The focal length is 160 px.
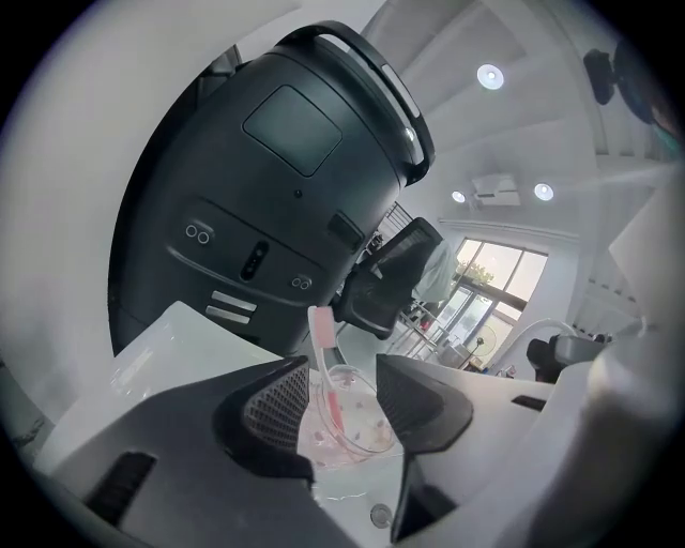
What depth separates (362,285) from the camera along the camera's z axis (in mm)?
742

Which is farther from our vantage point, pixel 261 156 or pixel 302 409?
pixel 261 156

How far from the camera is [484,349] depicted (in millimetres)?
3229

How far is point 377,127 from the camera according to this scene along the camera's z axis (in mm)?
282

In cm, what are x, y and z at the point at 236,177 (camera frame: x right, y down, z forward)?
(-17.7, -16.6, 21.6)

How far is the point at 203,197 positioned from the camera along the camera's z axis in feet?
0.669

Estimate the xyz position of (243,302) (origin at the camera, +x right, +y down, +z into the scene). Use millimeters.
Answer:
(-212, 56, 313)

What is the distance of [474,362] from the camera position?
314.4 cm

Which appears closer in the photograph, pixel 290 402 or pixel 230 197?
pixel 290 402

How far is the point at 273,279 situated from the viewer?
0.330 metres

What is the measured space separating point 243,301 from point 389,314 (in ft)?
2.398

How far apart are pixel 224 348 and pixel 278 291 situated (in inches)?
8.38

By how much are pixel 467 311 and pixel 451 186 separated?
14.369ft

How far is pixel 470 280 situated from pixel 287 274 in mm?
6194

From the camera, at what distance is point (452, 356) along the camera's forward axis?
3454mm

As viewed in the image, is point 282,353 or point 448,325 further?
point 448,325

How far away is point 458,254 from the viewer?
5446mm

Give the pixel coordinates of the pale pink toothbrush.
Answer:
[322,361]
